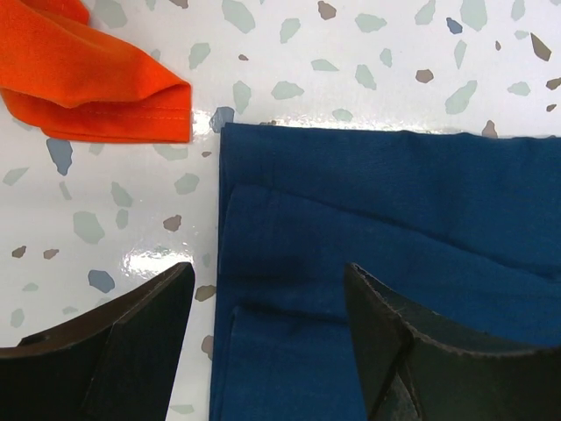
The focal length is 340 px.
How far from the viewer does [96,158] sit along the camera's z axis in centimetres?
18.4

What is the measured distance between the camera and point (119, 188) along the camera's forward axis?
0.187m

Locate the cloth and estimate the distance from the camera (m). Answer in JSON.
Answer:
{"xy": [394, 210], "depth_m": 0.197}

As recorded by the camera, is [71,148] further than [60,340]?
Yes

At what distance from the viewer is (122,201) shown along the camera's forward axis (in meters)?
0.188

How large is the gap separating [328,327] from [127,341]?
139 mm

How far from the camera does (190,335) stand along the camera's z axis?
201 mm

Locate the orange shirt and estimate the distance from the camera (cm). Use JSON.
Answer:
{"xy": [88, 88], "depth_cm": 13.7}

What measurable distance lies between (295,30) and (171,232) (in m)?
0.131

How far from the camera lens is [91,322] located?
0.274 feet

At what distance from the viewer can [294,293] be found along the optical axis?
201 mm

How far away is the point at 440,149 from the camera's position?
19.3cm

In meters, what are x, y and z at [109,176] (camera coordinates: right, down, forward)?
(-0.097, -0.020, 0.186)

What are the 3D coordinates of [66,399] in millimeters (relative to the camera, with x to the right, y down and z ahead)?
(-40, 34, 61)

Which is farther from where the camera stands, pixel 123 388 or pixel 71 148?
pixel 71 148

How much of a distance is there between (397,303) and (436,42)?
6.41 inches

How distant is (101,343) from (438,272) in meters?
0.181

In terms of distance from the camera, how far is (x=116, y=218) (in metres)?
0.189

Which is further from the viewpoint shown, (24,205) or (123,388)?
(24,205)
